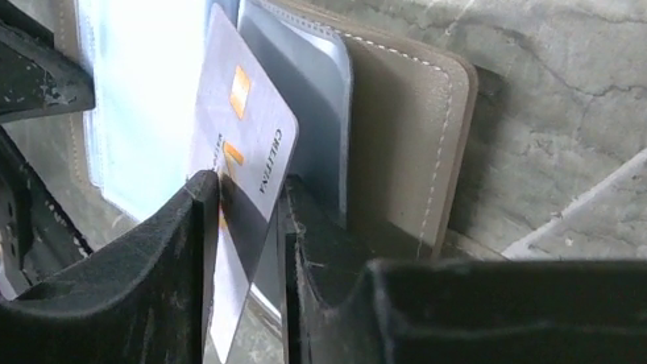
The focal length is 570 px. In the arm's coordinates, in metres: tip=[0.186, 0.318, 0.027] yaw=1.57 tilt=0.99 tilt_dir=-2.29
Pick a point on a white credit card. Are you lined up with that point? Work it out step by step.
White credit card: pixel (245, 125)
Going straight down, the gripper lands at: (247, 185)
Offset right in the picture: about 0.003 m
Offset up in the picture: about 0.017 m
Picture right, in the arm's axes = (cos(yaw), sin(yaw)) = (cos(1.57), sin(1.57)) = (0.001, 1.000)
Picture up, in the arm's axes = (-sin(yaw), cos(yaw)) = (-1.000, 0.001)
Move = offset right * picture right + offset up * picture up = 0.003 * (0.001, 1.000) + 0.017 * (-1.000, 0.001) = (-0.017, 0.003) m
Target = tip + move = (0.186, 0.318) + (-0.017, 0.003) = (0.169, 0.321) m
Length of the move = sqrt((-0.017)^2 + 0.003^2) = 0.017 m
Lined up (within 0.02 m)? 0.017 < 0.02, so yes
